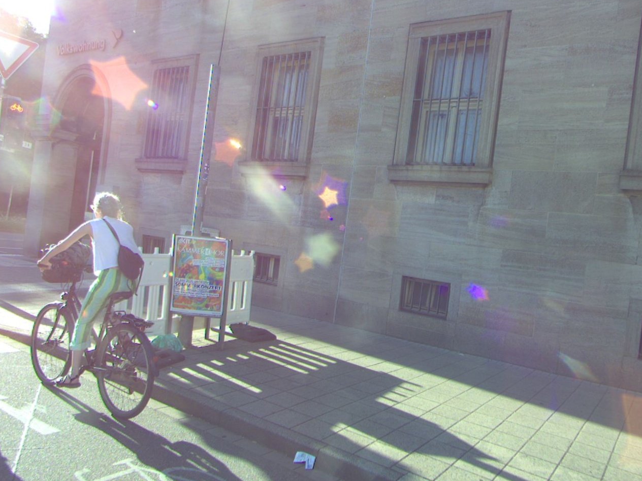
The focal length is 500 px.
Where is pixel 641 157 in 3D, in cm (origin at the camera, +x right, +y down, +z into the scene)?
(389, -98, 571)

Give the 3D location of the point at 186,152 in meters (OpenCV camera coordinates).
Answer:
(-2.81, -1.78, 11.06)

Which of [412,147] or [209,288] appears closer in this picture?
[209,288]

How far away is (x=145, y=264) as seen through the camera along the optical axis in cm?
421

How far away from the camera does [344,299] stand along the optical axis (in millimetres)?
8309

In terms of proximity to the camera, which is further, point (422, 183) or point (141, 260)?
point (422, 183)

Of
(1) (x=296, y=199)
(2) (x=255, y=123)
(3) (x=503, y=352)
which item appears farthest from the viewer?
(2) (x=255, y=123)

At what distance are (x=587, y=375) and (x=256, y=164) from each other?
21.5 ft

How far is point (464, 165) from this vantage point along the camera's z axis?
713 cm

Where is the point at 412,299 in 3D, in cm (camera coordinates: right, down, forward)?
(144, 90, 775)

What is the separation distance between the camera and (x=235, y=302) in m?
7.04

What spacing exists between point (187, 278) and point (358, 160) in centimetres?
364

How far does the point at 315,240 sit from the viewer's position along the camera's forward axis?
345 inches

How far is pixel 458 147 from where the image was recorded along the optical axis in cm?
757

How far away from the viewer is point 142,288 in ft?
14.0

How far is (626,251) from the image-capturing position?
227 inches

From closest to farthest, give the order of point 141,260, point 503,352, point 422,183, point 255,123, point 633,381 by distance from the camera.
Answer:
point 141,260 → point 633,381 → point 503,352 → point 422,183 → point 255,123

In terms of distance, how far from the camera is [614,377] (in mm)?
5725

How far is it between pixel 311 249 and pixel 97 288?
16.1 feet

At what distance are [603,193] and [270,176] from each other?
18.6ft

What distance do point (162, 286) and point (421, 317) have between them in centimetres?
364

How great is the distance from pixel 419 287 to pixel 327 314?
1.65 meters
